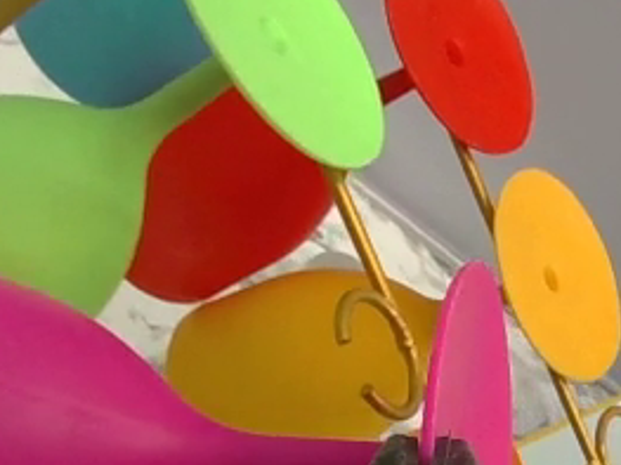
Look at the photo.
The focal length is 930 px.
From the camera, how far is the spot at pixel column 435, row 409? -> around 0.141 m
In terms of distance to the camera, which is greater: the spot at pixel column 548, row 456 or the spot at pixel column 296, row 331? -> the spot at pixel column 548, row 456
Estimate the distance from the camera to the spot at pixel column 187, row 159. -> around 0.363 m
